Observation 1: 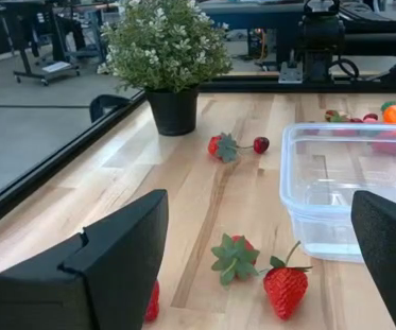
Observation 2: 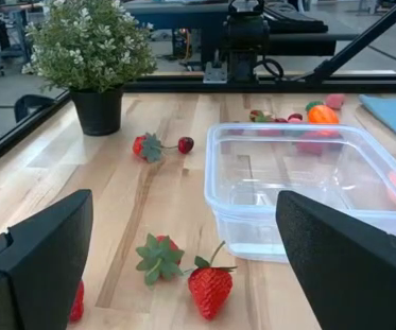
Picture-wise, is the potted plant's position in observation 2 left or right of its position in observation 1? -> Left.
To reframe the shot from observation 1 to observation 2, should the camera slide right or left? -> Right.
